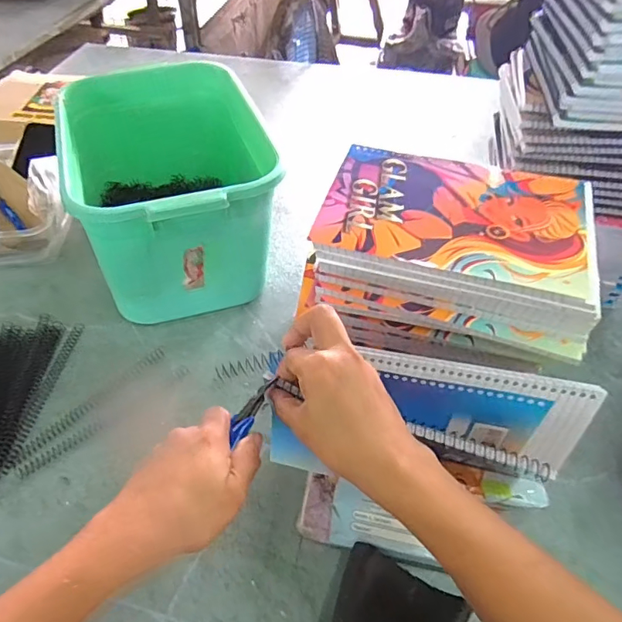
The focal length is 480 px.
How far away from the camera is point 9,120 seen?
0.832 m

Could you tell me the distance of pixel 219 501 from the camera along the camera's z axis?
0.268 metres

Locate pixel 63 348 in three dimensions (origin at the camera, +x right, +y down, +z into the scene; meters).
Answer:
(-0.313, 0.047, 0.569)

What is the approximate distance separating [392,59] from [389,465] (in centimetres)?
252.9

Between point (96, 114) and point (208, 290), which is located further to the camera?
point (96, 114)

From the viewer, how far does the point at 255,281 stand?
62.0 centimetres

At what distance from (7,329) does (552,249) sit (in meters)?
0.597

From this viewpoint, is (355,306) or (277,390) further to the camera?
(355,306)

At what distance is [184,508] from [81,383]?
34.7cm

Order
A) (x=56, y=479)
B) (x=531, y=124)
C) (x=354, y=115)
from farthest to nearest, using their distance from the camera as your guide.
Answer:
(x=354, y=115)
(x=531, y=124)
(x=56, y=479)

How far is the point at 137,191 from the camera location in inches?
30.70

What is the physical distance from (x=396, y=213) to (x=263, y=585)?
341 millimetres

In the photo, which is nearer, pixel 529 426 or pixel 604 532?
pixel 529 426

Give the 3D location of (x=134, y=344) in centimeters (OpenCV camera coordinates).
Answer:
(-22.4, 4.3, 58.2)

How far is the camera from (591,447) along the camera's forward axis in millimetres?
535

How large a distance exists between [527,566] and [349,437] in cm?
11.5

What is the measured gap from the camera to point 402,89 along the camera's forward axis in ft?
4.085

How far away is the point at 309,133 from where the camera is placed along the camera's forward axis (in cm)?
111.2

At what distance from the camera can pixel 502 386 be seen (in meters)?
0.365

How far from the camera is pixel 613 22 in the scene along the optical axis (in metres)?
0.477

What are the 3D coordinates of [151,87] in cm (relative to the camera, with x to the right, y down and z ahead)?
(-24.4, -33.5, 73.4)

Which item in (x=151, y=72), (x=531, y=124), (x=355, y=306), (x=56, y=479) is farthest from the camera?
(x=151, y=72)

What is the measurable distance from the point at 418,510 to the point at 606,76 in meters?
0.438
